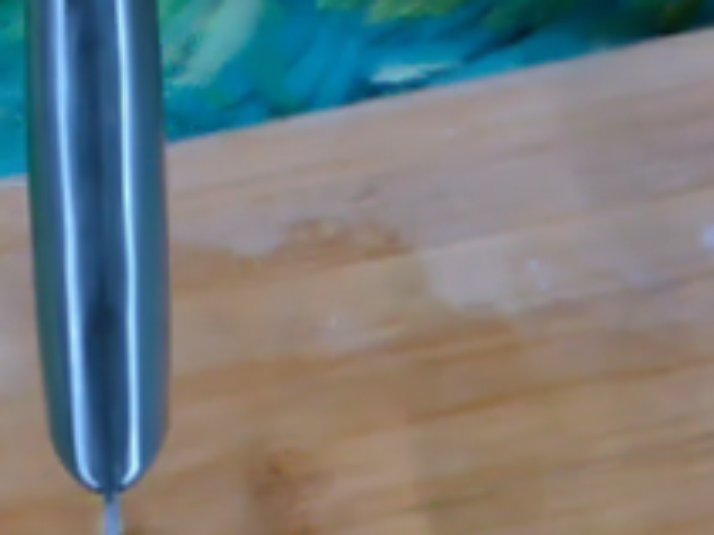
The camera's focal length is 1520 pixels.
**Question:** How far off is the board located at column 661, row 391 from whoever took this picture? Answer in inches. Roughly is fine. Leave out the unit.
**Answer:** 15

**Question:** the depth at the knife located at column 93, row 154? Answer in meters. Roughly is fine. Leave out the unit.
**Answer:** 0.16

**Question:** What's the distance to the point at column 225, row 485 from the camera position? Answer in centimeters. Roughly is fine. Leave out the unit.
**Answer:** 36

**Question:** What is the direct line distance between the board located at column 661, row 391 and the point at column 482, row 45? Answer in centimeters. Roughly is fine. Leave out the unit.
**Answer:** 9

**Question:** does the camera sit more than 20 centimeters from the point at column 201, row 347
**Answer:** Yep.

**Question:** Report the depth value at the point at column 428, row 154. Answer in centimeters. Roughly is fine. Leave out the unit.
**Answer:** 37

